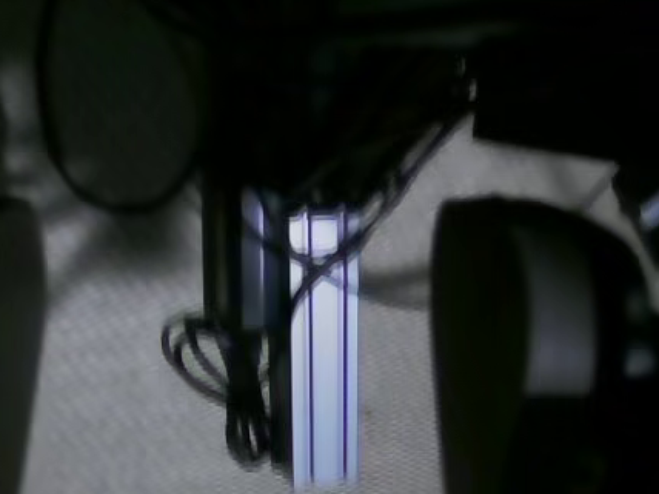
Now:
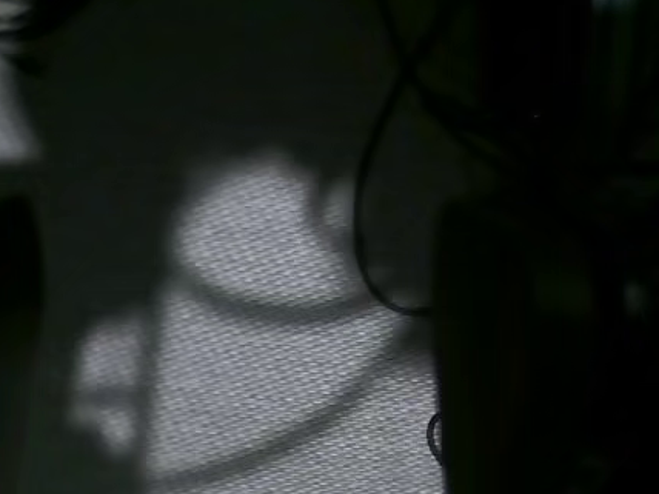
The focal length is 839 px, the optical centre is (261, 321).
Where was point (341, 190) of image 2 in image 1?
[15, 74]
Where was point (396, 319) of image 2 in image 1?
[103, 217]
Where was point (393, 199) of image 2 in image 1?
[84, 79]
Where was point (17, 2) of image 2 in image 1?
out of view
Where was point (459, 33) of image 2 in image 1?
out of view
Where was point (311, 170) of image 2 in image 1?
out of view
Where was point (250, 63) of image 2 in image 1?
out of view
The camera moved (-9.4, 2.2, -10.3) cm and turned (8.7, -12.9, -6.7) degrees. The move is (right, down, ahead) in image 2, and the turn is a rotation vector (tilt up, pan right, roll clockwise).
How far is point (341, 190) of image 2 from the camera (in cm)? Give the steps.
Same point in image 1: (15, 74)
Lens distortion: small
Without the rotation = (15, 74) rotated by (-8.7, 12.9, 6.7) degrees = (236, 199)
Parallax in x = 236 - 341 = -105 px
Pixels from centre = 236 - 261 = -25 px
Depth = (focal length · move right - pixels from centre · move ahead) / parallax = (839 · (-9.4) - (-25) · (-10.3)) / (-105) = (-7886.6 - 257.5) / (-105) = -8144.1 / (-105) = 77.6 cm
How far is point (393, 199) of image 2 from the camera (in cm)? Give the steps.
Same point in image 1: (84, 79)
Lens distortion: small
Without the rotation = (84, 79) rotated by (-8.7, 12.9, 6.7) degrees = (298, 208)
Parallax in x = 298 - 393 = -95 px
Pixels from centre = 298 - 261 = 37 px
Depth = (focal length · move right - pixels from centre · move ahead) / parallax = (839 · (-9.4) - 37 · (-10.3)) / (-95) = (-7886.6 - (-381.1)) / (-95) = -7505.5 / (-95) = 79.0 cm
